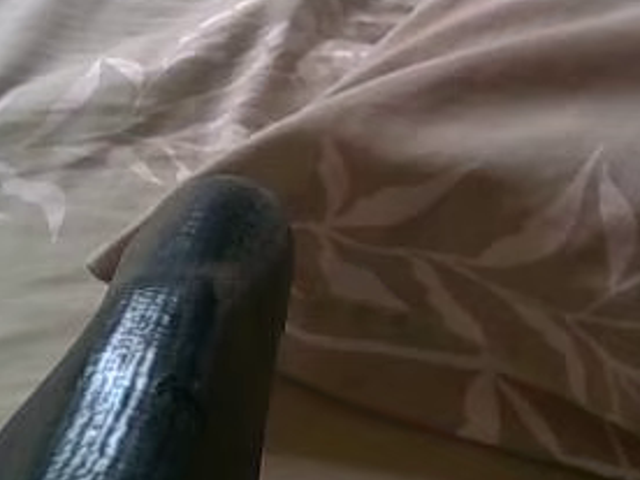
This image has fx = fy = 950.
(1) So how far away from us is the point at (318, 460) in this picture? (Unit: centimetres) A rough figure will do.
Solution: 32
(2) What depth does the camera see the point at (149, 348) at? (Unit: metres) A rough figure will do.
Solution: 0.07
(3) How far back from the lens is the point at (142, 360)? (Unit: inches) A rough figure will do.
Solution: 3
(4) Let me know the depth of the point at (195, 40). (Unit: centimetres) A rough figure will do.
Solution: 45
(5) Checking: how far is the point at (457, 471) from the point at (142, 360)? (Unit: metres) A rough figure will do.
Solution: 0.27
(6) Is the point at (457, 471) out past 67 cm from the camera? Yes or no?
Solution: no
